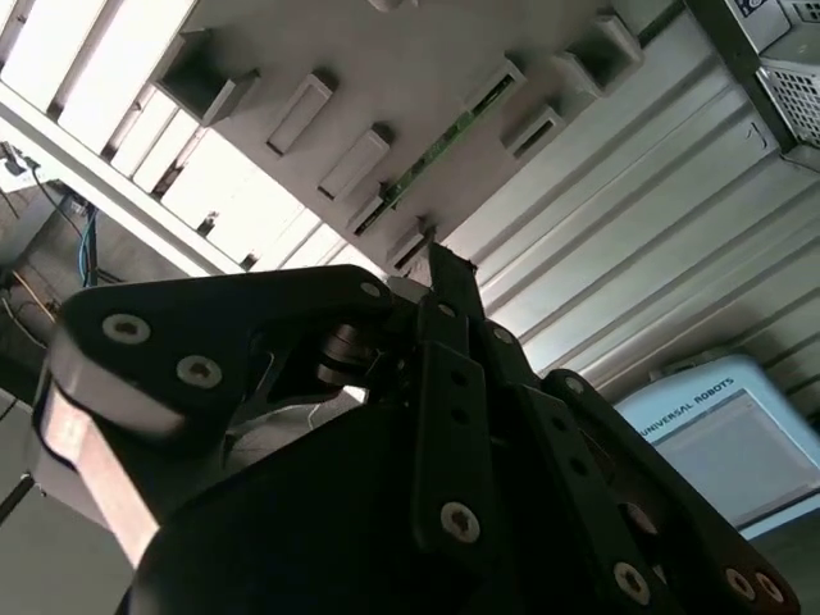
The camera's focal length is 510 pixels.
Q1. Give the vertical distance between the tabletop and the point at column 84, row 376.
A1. 285 mm

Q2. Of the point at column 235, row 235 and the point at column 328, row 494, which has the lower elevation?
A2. the point at column 235, row 235

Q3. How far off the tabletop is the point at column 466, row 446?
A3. 280 mm

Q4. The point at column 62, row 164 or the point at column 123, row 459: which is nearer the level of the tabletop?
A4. the point at column 62, row 164

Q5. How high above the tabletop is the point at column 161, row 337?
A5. 275 mm

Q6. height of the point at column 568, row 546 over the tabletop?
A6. 293 mm

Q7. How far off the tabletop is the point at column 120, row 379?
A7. 285 mm

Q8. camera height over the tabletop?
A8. 335 mm

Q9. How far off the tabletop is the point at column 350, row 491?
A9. 290 mm

